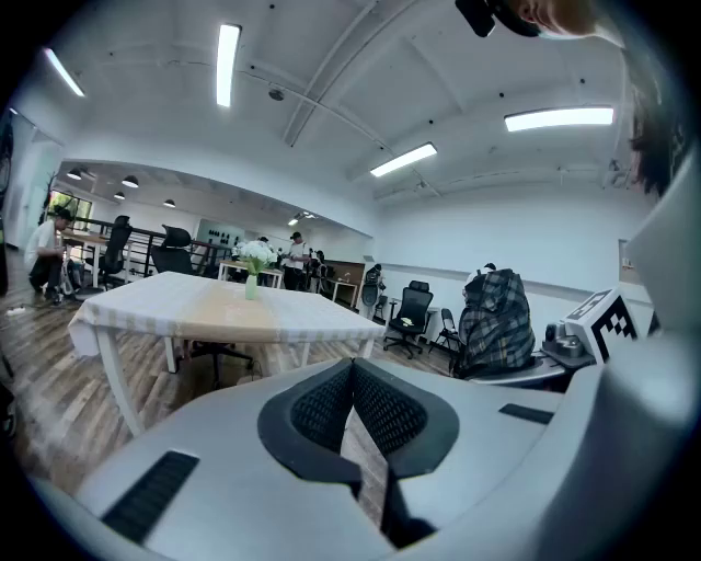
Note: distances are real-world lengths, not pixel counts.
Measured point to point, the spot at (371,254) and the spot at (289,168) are 2.46 m apart.
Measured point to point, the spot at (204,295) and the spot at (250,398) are 0.88 m apart.
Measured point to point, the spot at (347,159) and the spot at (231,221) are 3.71 m apart.
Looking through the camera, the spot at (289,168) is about 2.47 m away.
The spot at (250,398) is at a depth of 0.06 m.
